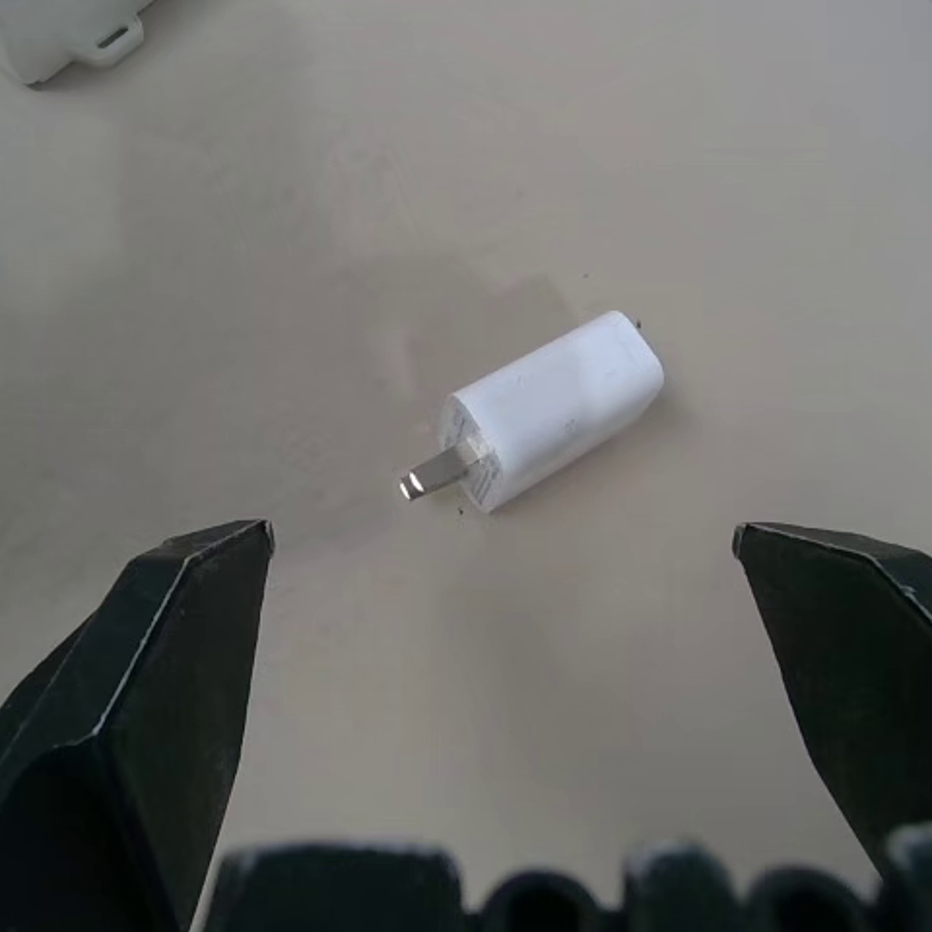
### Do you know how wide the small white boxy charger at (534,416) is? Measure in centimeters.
around 2.8 cm

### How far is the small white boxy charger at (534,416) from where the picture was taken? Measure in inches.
around 6.8 in

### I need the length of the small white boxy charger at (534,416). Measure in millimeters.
around 71 mm

